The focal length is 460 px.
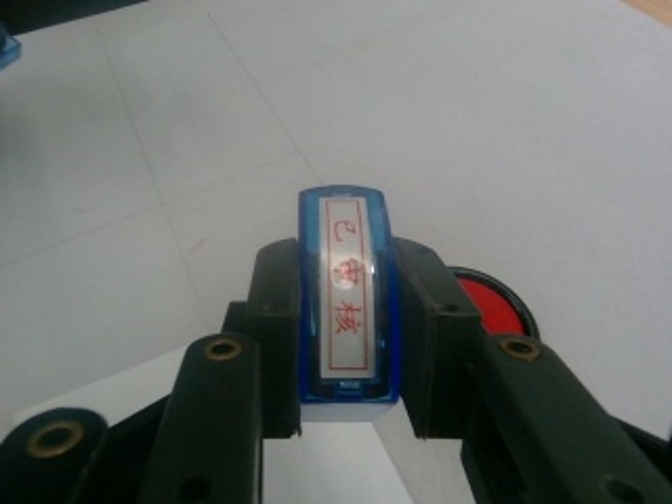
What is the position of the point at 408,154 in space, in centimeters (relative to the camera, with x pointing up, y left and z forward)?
(6.1, -4.5, 29.0)

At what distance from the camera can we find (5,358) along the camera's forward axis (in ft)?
0.707

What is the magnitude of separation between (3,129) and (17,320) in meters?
0.168

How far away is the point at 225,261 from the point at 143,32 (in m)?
0.253

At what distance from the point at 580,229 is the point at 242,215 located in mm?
187

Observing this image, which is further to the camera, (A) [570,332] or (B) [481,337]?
(A) [570,332]

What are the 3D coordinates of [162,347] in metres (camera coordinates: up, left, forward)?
(-0.047, 0.086, 0.219)

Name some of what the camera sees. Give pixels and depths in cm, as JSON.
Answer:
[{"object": "blue stamp", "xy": [345, 301], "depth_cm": 9.2}]

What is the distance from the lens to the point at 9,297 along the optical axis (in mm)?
235

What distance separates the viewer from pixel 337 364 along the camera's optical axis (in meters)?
0.090

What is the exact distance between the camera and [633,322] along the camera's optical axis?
0.226 meters

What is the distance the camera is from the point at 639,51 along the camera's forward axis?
344 millimetres

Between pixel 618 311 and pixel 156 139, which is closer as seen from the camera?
pixel 618 311

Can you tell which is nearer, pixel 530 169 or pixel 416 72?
pixel 530 169

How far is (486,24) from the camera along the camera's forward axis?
36.7cm

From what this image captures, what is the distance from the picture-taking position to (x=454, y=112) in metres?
0.311

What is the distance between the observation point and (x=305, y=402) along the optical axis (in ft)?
0.293

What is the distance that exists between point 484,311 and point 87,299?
0.661ft
